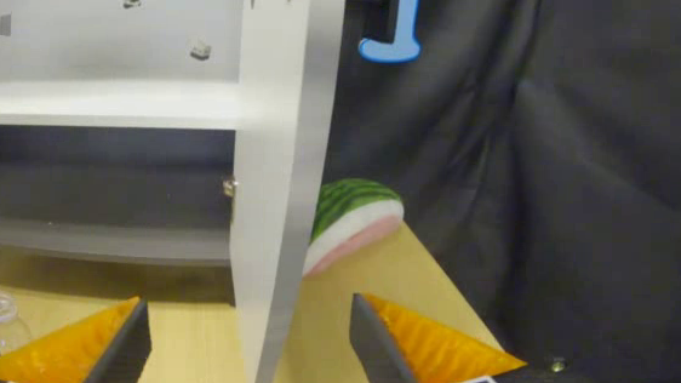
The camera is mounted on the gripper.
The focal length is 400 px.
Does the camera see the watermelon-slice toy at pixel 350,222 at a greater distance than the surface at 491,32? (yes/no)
No.
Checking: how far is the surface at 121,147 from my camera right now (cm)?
63.1
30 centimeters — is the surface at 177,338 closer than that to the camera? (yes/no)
No.
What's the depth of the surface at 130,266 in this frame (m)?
0.621
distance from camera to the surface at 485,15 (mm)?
782
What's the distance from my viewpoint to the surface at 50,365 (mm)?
79
